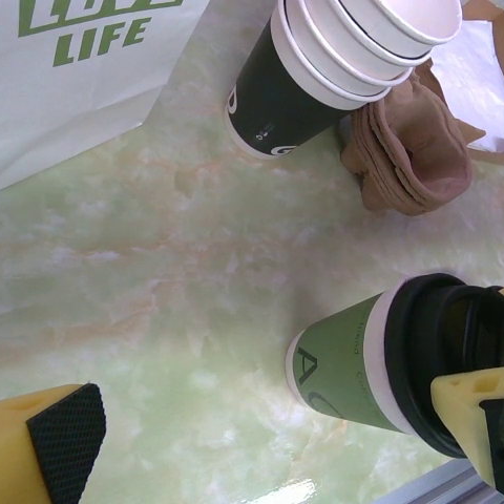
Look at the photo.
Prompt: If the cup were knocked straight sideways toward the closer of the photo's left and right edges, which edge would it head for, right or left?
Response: Right.

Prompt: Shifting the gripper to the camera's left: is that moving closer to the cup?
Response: No.

